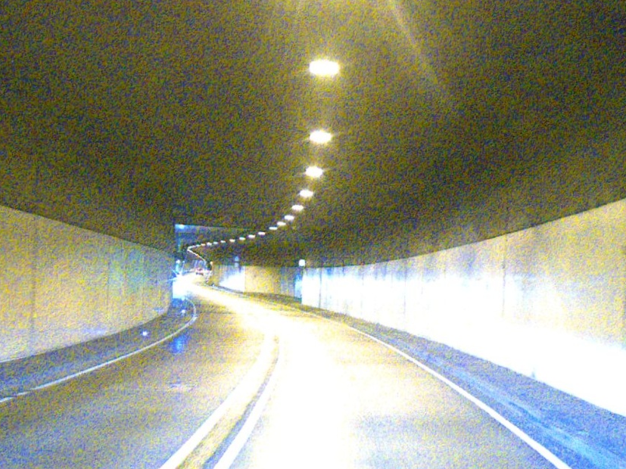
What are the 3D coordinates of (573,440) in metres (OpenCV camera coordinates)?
(2.76, 2.08, 12.72)

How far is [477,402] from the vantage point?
17.7m

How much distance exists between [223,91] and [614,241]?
334 inches

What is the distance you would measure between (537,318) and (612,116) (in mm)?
5715

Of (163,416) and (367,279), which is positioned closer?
(163,416)

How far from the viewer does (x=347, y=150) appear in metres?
28.8

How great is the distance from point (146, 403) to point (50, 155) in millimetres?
10134

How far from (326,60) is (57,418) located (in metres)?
6.30

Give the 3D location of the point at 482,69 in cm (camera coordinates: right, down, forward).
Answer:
(264, -245, 1906)

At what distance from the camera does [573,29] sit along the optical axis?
16.0 meters

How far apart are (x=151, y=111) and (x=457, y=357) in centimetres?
892

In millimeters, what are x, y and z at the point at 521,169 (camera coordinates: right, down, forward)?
(4118, -1233, 24028)

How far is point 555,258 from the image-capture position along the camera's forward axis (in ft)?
66.2

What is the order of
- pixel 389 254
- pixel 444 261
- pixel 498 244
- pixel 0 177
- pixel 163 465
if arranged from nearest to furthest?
pixel 163 465
pixel 0 177
pixel 498 244
pixel 444 261
pixel 389 254

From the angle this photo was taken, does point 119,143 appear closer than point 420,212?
Yes

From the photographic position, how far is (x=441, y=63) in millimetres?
18609

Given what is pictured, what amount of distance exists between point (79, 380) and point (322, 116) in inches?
280

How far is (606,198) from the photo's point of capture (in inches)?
657

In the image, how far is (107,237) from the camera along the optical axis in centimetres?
3407

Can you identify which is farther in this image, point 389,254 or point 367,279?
point 367,279

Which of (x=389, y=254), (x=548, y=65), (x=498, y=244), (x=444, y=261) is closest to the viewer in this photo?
(x=548, y=65)

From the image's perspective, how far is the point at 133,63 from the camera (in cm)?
1932

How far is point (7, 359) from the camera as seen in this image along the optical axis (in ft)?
75.3
